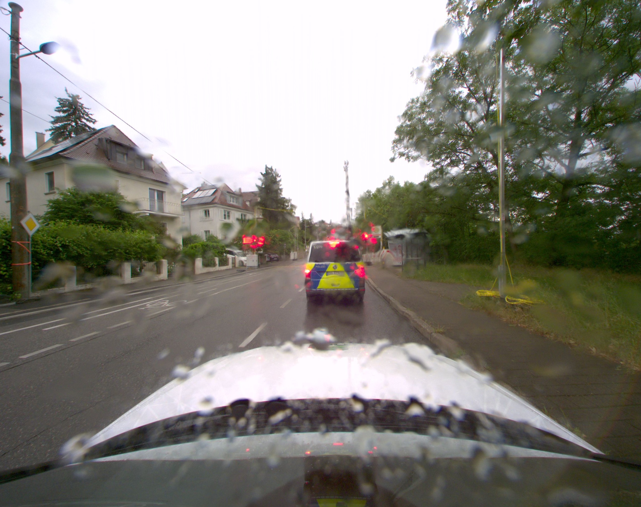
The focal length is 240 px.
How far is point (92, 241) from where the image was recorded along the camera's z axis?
1029cm

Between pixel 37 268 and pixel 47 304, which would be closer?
pixel 47 304

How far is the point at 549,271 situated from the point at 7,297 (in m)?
19.3

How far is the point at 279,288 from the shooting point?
1081 centimetres

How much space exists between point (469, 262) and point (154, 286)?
774 inches

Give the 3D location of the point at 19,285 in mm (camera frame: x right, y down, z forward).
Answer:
(-9804, 1044, 7692)

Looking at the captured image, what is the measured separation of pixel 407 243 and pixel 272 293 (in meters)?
12.8

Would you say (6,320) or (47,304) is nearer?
(6,320)

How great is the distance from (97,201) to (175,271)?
682 centimetres

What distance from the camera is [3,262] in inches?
300

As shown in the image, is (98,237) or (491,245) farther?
(491,245)

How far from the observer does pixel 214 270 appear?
1968cm

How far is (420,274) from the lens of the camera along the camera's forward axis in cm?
1224

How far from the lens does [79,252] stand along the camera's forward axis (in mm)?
9795

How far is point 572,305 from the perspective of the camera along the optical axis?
4.37 meters

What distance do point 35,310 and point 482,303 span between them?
37.1ft

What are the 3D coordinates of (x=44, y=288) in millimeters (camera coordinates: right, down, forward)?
(-10082, 1296, 8633)

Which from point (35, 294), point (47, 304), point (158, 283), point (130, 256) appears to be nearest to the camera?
point (47, 304)

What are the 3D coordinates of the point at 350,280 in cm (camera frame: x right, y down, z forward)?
(74, 83, 710)

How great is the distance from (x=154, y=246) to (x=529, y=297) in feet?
52.8

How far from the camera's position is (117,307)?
22.7ft

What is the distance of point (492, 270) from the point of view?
12102mm

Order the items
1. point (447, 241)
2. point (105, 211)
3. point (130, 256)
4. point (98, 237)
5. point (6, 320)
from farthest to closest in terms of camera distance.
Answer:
point (447, 241), point (105, 211), point (130, 256), point (98, 237), point (6, 320)
